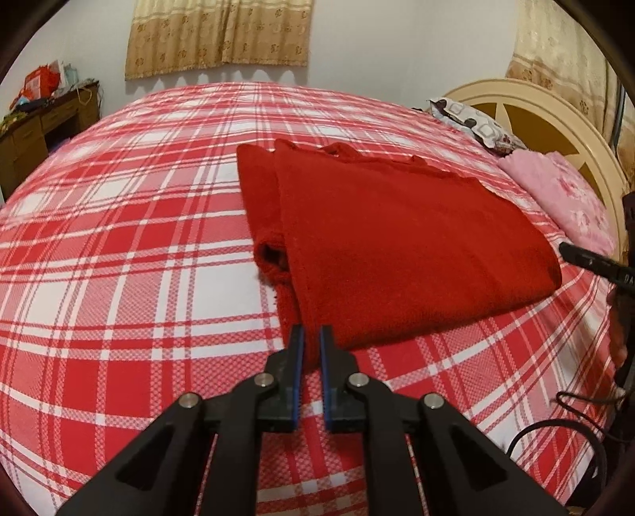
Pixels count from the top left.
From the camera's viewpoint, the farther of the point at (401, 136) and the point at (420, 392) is the point at (401, 136).
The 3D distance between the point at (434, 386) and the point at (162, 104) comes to 0.88 metres.
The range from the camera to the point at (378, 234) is 0.17 metres.
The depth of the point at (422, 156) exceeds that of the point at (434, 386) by 0.28 metres.
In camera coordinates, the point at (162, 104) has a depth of 0.51 metres.
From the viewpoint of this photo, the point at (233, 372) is 0.12 metres away.
